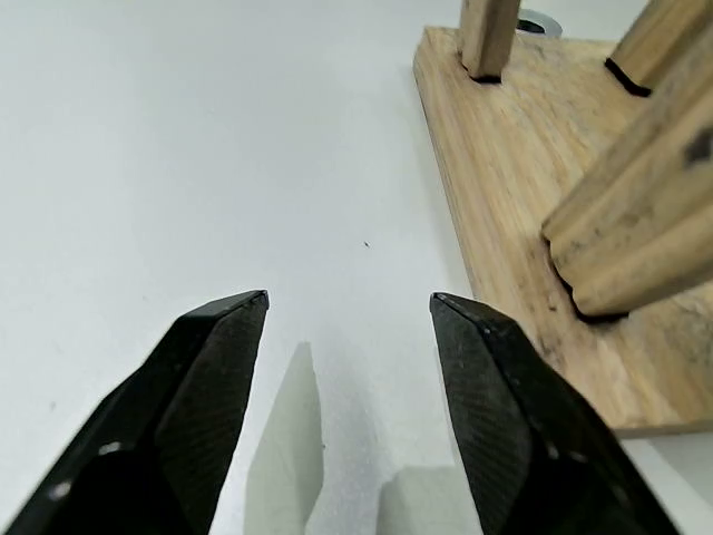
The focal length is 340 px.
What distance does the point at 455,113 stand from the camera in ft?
0.568

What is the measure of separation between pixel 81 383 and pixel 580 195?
0.175 metres

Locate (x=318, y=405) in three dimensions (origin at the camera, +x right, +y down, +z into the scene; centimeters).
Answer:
(-1.3, 4.0, 11.1)

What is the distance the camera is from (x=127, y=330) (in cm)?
12.1

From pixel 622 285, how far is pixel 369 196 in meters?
0.108

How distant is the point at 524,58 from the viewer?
8.23 inches

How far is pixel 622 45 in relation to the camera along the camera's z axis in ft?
0.664

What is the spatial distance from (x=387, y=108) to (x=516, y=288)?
0.151m

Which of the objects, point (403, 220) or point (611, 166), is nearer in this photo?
point (611, 166)

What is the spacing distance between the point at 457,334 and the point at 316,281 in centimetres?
6.9

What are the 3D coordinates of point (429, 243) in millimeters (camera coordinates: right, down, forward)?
(32, -19, 152)

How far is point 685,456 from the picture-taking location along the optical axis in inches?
4.13

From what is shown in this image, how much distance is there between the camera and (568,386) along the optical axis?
0.191 feet

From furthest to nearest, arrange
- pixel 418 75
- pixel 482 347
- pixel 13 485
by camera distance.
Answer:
1. pixel 418 75
2. pixel 13 485
3. pixel 482 347

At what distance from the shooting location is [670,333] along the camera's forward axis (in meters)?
0.108

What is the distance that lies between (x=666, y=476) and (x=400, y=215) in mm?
131

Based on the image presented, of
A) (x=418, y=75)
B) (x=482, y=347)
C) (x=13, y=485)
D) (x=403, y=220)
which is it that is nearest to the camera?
(x=482, y=347)

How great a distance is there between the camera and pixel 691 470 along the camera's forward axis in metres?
0.102

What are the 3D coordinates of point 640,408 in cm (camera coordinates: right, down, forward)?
(8.1, 3.6, 9.7)

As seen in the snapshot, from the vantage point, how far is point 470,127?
16.7cm

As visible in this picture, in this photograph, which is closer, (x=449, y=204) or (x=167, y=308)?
(x=167, y=308)

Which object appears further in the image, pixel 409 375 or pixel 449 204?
pixel 449 204

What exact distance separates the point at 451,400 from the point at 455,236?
3.64 inches
